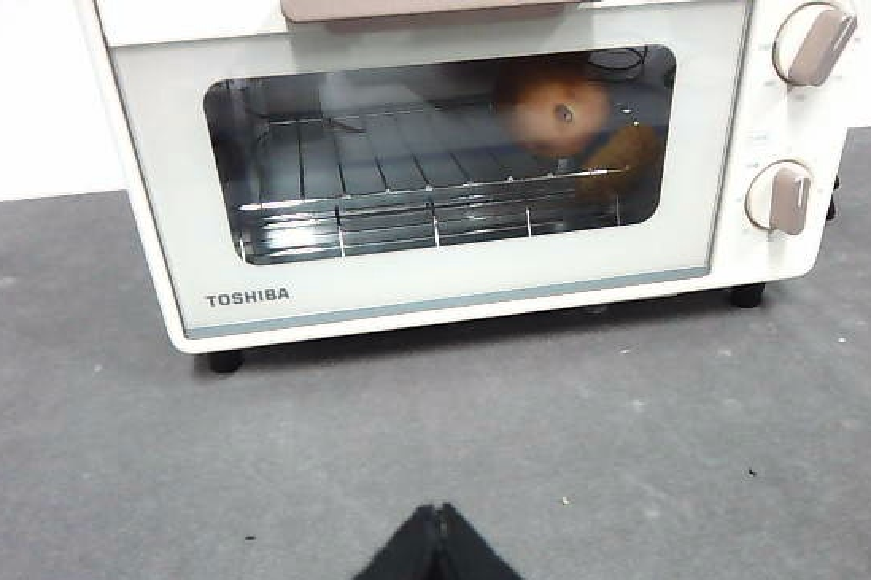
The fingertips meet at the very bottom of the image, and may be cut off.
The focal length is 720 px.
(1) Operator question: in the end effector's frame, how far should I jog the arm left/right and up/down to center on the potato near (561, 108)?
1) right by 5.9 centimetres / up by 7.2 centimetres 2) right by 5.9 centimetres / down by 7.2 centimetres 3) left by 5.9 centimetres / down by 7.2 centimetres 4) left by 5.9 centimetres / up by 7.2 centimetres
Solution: 1
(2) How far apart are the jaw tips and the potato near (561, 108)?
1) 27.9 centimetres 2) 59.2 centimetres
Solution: 1
